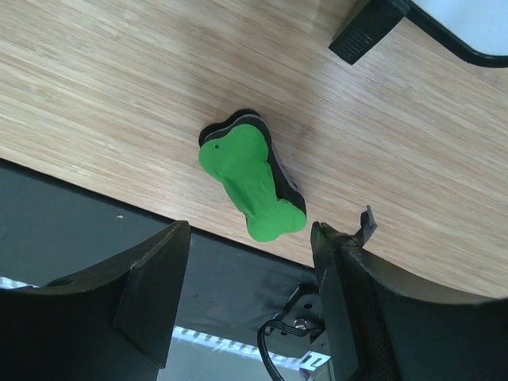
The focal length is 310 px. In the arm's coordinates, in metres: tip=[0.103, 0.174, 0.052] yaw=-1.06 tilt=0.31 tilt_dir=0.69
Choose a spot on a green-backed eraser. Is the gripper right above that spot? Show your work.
Green-backed eraser: at (236, 152)
Spot straight below the gripper: (252, 201)
Offset right in the picture ≈ -0.009 m
Offset up in the picture ≈ 0.028 m
Picture right, in the arm's axes = (cos(yaw), sin(yaw)) = (cos(-1.06), sin(-1.06)) = (0.489, -0.872)
Picture up, in the arm's axes = (-sin(yaw), cos(yaw)) = (0.872, 0.489)
Move = offset right · picture right + offset up · picture up = -0.009 · (0.489, -0.872) + 0.028 · (0.872, 0.489) = (0.020, 0.022) m
Target = tip + move = (0.103, 0.174) + (0.020, 0.022) = (0.123, 0.196) m
Length of the move = √(0.020² + 0.022²) = 0.030 m
Lined up (within 0.02 m)? 0.030 ≥ 0.02, so no
